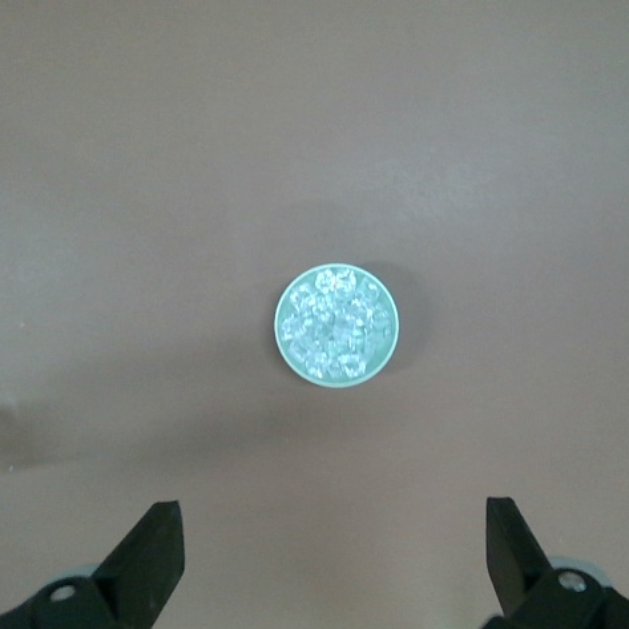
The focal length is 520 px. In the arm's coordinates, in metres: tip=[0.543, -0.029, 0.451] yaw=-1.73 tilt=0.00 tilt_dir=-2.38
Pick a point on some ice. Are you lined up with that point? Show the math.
Ice: at (335, 325)
Spot straight below the gripper: (354, 330)
Offset right in the image ~ -0.021 m
Offset up in the image ~ 0.007 m
Image right, in the arm's axes = (cos(yaw), sin(yaw)) = (cos(-1.73), sin(-1.73)) = (-0.159, -0.987)
Image up, in the arm's axes = (-sin(yaw), cos(yaw)) = (0.987, -0.159)
Move = offset right * image right + offset up * image up = -0.021 * (-0.159, -0.987) + 0.007 * (0.987, -0.159) = (0.010, 0.020) m
New position = tip + move = (0.543, -0.029) + (0.010, 0.020) = (0.553, -0.009) m
Distance to move = sqrt(0.010**2 + 0.020**2) = 0.022 m
Lined up (within 0.02 m)? 0.022 >= 0.02, so no
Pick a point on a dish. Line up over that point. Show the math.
Dish: at (282, 349)
Spot straight below the gripper: (354, 330)
Offset right in the image ~ -0.079 m
Offset up in the image ~ -0.018 m
Image right, in the arm's axes = (cos(yaw), sin(yaw)) = (cos(-1.73), sin(-1.73)) = (-0.159, -0.987)
Image up, in the arm's axes = (-sin(yaw), cos(yaw)) = (0.987, -0.159)
Move = offset right * image right + offset up * image up = -0.079 * (-0.159, -0.987) + (-0.018) * (0.987, -0.159) = (-0.005, 0.081) m
New position = tip + move = (0.543, -0.029) + (-0.005, 0.081) = (0.538, 0.052) m
Distance to move = sqrt((-0.005)**2 + 0.081**2) = 0.081 m
Already lined up (within 0.02 m)? 0.081 >= 0.02, so no
